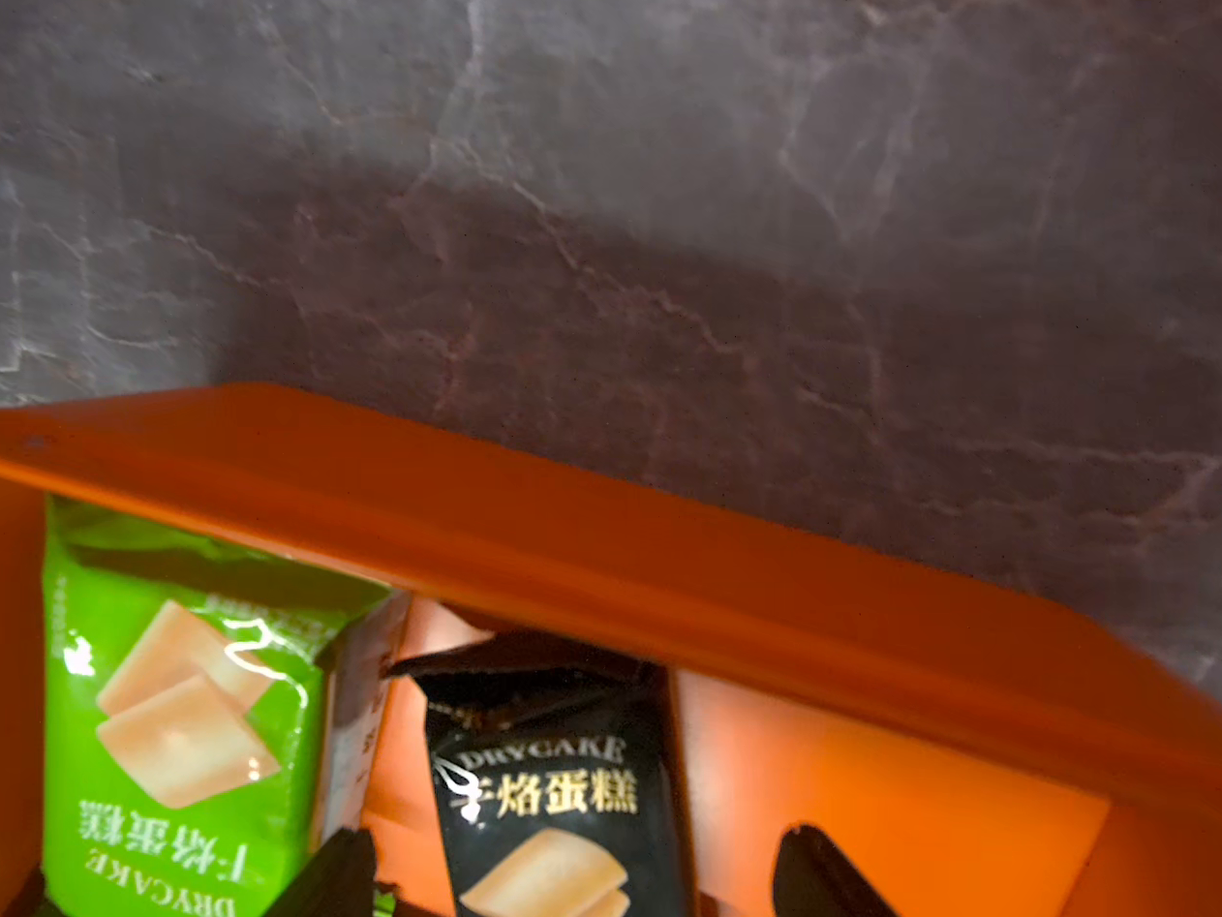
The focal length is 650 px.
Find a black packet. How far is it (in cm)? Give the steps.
Position in the image: (549, 723)
Endpoints: (444, 845), (683, 799)
Span in pixels = √((683 - 444)² + (845 - 799)²) = 243 px
Real span ≈ 4.3 cm
Distance from the camera = focal length × real span / span in pixels = 650 × 4.3 / 243 = 11.5 cm
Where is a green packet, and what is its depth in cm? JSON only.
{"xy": [220, 651], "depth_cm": 9.9}
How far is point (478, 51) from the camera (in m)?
0.11
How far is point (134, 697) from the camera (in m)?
0.10
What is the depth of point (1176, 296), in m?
0.10
